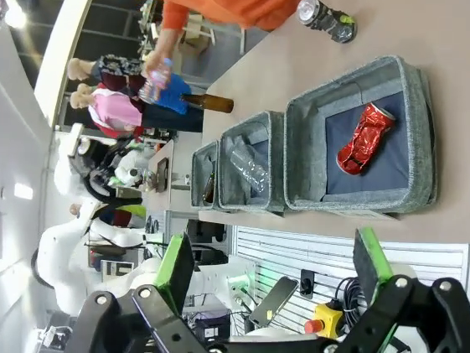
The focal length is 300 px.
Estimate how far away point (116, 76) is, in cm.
208.4
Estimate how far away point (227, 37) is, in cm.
332.5
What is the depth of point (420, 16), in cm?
43.8
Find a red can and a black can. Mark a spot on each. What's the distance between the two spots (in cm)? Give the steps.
Red can: pixel (375, 122), depth: about 46.8 cm
Black can: pixel (313, 13), depth: about 51.7 cm
Gap in the image plane: about 22.9 cm
Depth gap = 51.7 - 46.8 = 4.9 cm
Straight-line distance = sqrt(gap in the image plane^2 + depth gap^2) = sqrt(22.9^2 + 4.9^2) = 23.4 cm
